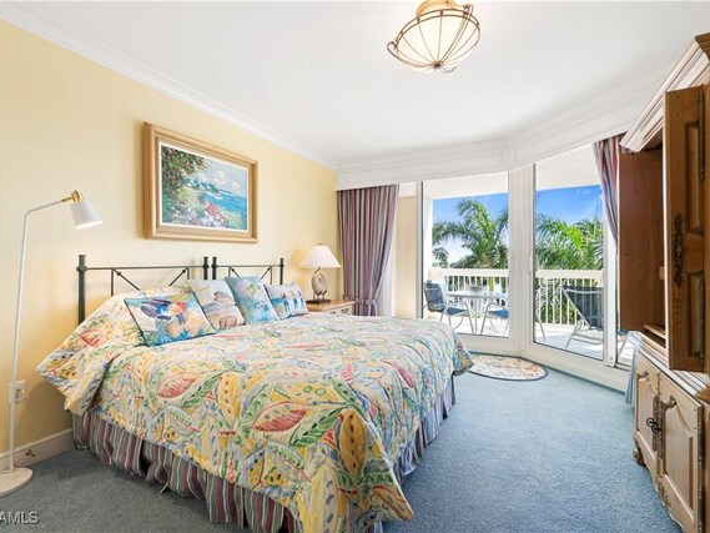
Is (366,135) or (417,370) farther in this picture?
(366,135)

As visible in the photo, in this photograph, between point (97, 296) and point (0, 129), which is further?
point (97, 296)

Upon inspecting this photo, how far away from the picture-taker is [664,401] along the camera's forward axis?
1549 mm

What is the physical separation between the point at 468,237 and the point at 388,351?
130 inches

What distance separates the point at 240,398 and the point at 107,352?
1059 millimetres

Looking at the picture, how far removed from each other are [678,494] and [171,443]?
2.19 meters

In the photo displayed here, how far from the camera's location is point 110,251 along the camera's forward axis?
237 centimetres

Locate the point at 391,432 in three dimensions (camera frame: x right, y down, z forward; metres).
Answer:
(0.15, 0.71, 1.44)

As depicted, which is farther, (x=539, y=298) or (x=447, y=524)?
(x=539, y=298)

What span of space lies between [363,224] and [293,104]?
2.08 metres

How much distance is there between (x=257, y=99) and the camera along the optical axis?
300cm

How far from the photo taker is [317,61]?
243 cm

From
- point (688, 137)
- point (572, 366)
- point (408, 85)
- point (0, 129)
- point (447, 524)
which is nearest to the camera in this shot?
point (688, 137)

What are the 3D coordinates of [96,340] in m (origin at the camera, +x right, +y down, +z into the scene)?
(-1.54, 0.44, 2.00)

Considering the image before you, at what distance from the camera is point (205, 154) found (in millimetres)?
2979

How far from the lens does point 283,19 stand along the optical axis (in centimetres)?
200

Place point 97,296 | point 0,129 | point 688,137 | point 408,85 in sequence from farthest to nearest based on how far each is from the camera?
point 408,85, point 97,296, point 0,129, point 688,137

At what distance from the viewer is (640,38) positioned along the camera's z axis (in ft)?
7.31

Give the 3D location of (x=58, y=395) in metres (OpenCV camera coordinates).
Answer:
(-1.87, 0.81, 2.11)

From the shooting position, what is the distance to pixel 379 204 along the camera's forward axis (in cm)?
473

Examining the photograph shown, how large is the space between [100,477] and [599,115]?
4557 mm

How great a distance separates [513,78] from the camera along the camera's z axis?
2685mm

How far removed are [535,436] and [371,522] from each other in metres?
1.71
